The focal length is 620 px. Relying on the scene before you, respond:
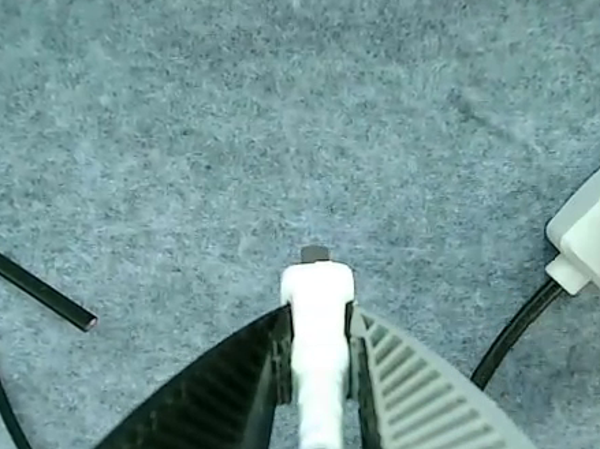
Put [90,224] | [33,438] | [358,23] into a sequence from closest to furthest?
[358,23]
[90,224]
[33,438]

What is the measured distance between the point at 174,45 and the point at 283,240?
6.4cm

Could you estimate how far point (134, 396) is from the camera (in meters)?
0.208

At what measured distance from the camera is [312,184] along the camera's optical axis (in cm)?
18.4

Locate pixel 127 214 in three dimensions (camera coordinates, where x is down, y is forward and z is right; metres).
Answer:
(-0.003, 0.189, -0.051)

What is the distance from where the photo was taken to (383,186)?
0.599 feet

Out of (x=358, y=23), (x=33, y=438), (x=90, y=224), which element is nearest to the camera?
(x=358, y=23)

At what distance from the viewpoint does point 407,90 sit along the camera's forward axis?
17.5 cm

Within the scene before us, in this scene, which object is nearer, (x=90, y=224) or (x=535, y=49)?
(x=535, y=49)

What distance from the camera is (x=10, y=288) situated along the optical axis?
0.648 ft

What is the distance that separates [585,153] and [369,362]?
107mm

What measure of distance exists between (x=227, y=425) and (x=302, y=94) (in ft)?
0.346

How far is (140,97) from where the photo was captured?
0.585 ft

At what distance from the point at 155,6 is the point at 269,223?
6.8 centimetres

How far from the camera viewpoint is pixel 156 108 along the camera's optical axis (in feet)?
0.587

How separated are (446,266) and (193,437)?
4.56 inches

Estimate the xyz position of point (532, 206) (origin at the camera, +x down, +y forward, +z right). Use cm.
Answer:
(-0.5, 18.3, 7.0)

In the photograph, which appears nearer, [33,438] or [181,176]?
[181,176]

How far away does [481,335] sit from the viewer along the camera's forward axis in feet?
0.643

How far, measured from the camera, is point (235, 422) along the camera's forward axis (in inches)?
3.86

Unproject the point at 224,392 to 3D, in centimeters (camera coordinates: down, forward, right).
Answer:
(2.8, 10.5, -1.3)

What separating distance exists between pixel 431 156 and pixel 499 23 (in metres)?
0.040

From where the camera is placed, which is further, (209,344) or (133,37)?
(209,344)
